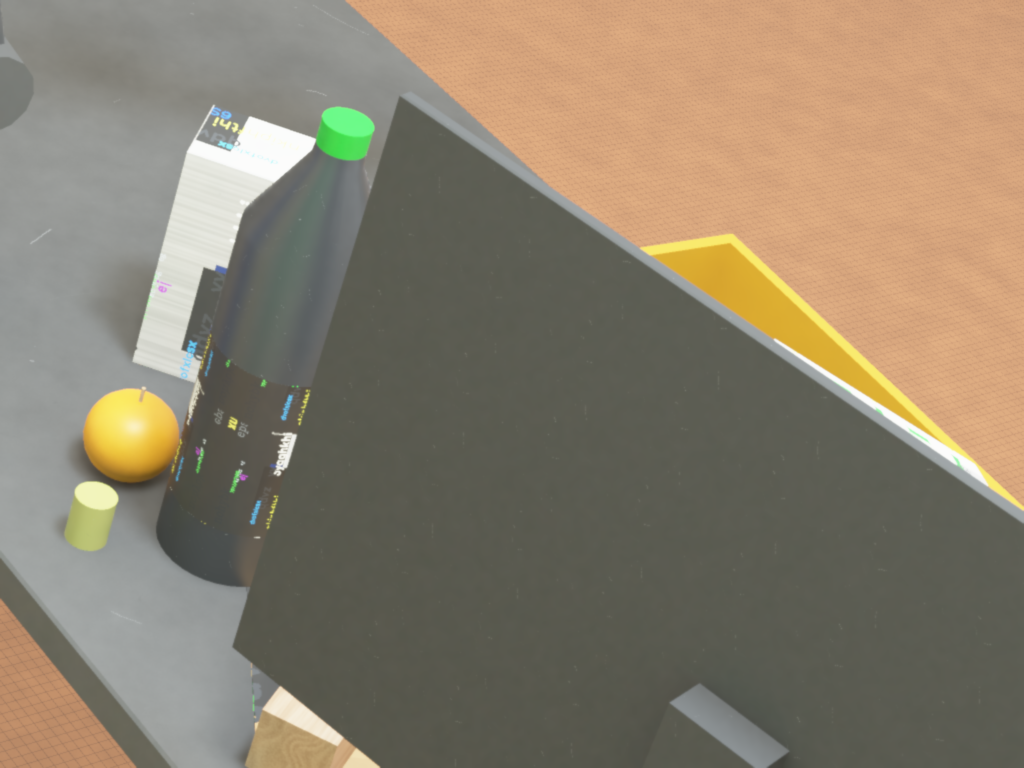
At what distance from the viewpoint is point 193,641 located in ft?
5.817

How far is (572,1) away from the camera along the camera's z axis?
14.884 feet

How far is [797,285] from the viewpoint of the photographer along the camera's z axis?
403.3 centimetres

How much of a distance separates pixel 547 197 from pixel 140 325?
2.268 feet

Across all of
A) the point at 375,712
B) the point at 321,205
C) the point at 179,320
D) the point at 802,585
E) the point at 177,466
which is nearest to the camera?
the point at 802,585

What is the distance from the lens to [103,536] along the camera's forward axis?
5.944 ft

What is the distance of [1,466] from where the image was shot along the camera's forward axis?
1.856 m

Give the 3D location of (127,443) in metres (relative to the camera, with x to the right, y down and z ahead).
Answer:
(-0.238, 0.037, 1.843)

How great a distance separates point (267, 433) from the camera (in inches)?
69.18

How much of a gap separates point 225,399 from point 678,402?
453mm

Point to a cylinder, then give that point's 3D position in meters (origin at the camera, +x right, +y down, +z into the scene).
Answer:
(91,516), at (-0.254, 0.080, 1.797)

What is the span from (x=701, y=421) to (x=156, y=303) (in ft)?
2.208

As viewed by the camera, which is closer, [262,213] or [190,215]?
[262,213]

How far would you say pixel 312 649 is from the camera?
5.179ft

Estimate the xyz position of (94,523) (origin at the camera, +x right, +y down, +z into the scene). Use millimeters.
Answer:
(-253, 84, 1801)

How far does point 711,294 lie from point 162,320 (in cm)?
36.9

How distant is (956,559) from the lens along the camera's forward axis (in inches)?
51.31

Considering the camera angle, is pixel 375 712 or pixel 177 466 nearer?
pixel 375 712
